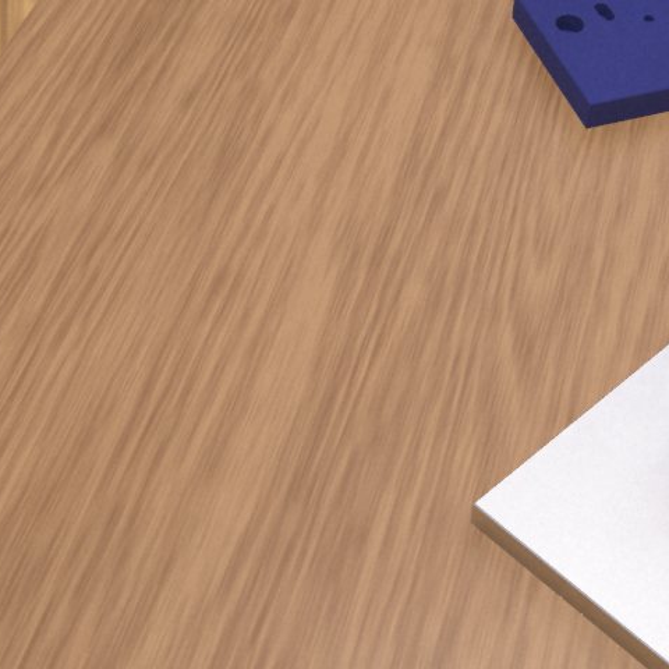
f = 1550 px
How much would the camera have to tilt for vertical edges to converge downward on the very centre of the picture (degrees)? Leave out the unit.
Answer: 42
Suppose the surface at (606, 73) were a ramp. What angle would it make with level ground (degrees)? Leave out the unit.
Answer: 0
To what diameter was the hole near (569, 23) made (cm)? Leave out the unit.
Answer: 1.2
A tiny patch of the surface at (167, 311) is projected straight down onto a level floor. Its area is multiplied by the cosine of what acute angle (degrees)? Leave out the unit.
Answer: 0
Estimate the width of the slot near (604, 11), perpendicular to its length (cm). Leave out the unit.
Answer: 0.6
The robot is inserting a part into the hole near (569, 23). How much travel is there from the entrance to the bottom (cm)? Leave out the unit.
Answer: 0.7
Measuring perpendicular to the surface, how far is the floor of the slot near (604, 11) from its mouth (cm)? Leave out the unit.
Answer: 0.6
